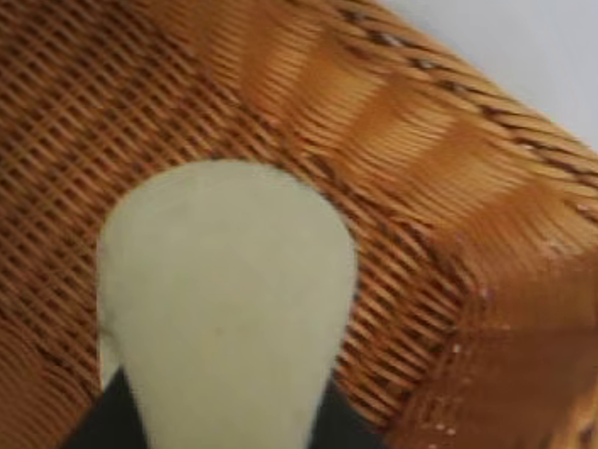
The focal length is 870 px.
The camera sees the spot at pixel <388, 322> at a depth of 30.8 cm.
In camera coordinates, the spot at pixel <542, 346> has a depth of 26.7 cm.
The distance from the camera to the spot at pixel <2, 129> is 30.1 cm.
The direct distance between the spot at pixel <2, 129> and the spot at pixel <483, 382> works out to 18.3 cm.
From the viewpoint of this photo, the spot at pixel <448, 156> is 26.5 cm away.
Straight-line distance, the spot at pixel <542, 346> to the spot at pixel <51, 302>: 15.9 cm.
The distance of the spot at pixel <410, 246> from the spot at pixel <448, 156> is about 5.5 cm.
